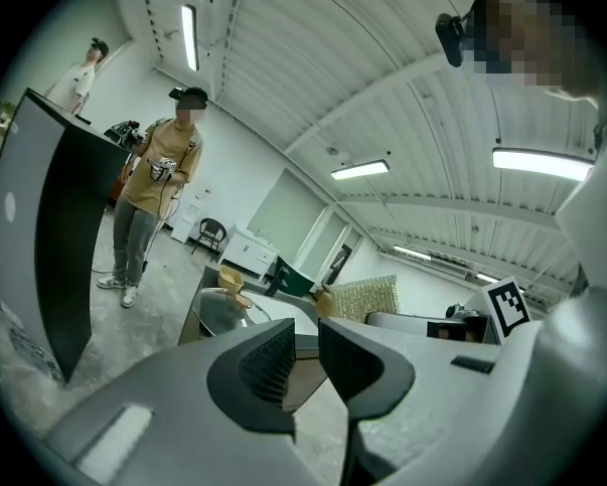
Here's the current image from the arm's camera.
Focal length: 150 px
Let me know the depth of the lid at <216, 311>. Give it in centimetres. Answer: About 46.4 cm.
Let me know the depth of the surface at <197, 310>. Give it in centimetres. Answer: About 40.5 cm.
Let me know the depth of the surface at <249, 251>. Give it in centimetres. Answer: About 296.8 cm.
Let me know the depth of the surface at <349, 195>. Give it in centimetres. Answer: About 380.6 cm.
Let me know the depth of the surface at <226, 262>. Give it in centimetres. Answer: About 296.1 cm.
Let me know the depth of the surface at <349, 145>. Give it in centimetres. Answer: About 217.4 cm.
